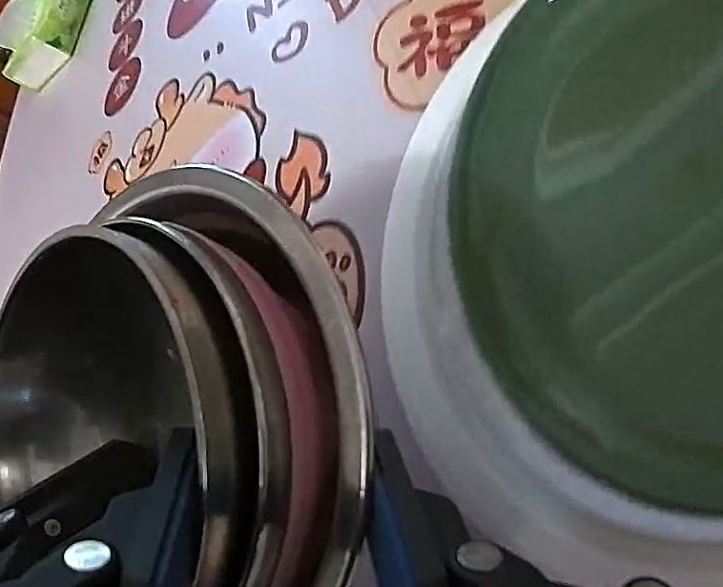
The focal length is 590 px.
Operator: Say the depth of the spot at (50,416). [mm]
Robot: 164 mm
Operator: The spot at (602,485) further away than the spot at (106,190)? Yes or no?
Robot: No
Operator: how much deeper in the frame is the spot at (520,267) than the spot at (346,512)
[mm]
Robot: 64 mm
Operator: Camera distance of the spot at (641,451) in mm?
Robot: 136 mm
